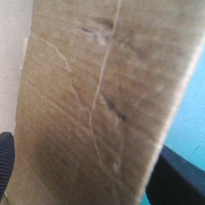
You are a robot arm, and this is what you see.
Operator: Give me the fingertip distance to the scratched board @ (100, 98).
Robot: 0.050m.
